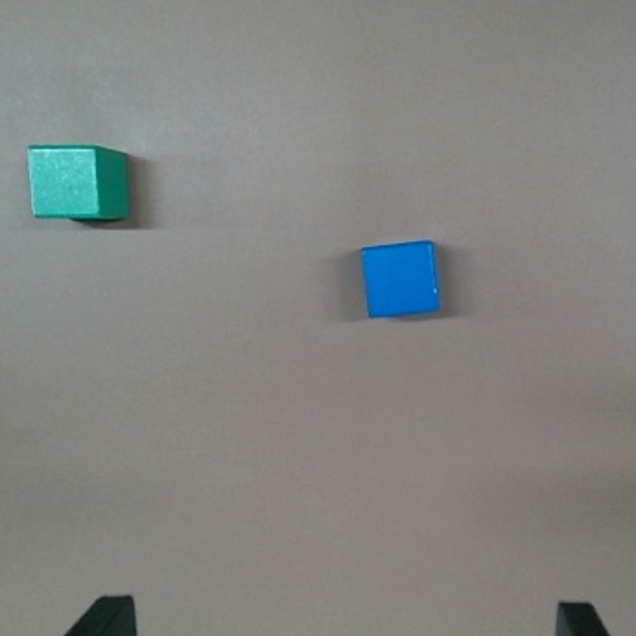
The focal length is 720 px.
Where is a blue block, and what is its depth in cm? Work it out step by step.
Location: (402, 268)
Opposite edges: (366, 283), (436, 275)
Size in pixels = √((436 - 366)² + (283 - 275)²) = 70 px
Actual size ≈ 4.9 cm
Distance from the camera = focal length × actual size / size in pixels = 720 × 4.9 / 70 = 50.4 cm
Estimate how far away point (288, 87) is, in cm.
52.6
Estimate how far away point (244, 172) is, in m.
0.538
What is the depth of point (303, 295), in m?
0.554
